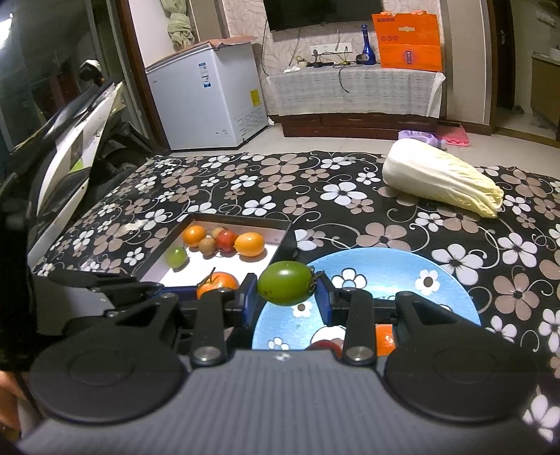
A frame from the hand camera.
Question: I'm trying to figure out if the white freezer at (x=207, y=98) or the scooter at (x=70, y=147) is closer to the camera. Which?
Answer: The scooter

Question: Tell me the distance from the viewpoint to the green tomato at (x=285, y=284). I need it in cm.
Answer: 12.9 cm

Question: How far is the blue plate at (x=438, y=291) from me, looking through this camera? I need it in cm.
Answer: 22.0 cm

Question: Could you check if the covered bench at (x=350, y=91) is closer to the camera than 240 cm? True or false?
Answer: True

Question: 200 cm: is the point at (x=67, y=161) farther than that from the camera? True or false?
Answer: False

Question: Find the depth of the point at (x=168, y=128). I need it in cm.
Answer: 211.7 cm

